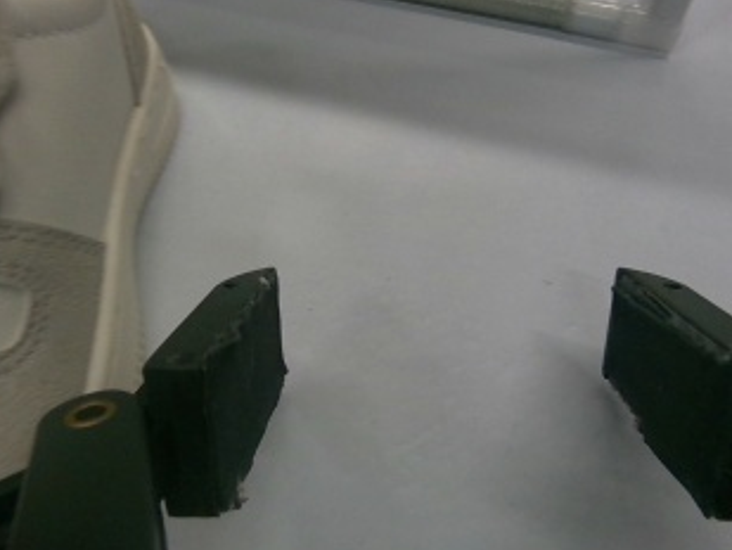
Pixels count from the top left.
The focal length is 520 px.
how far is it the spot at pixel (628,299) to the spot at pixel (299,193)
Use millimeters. 92
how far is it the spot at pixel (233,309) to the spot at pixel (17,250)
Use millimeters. 85
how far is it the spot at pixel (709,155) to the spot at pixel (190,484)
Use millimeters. 153
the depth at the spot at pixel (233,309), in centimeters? 8
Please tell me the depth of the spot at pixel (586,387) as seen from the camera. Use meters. 0.11
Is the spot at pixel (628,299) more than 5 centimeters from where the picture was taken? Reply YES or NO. YES
